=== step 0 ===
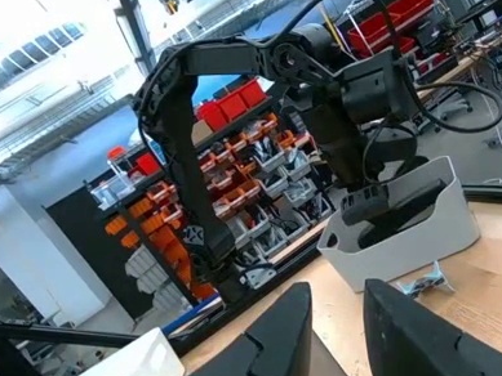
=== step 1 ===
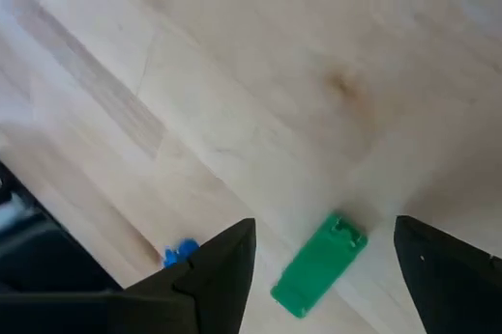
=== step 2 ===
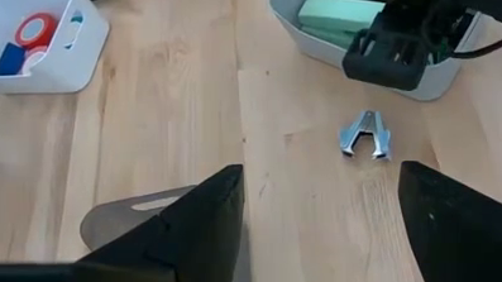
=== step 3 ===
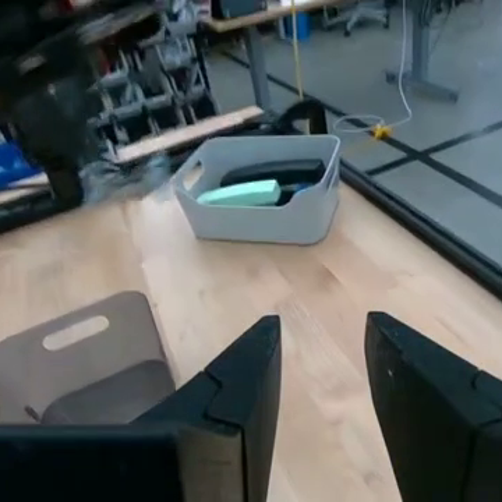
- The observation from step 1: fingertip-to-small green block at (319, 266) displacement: 0.1 cm to the left; 1.7 cm down; 0.2 cm forward
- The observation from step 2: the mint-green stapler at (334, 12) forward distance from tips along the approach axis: 34.3 cm
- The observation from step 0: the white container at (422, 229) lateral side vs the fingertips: right
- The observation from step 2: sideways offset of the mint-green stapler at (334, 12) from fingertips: 4.5 cm to the right
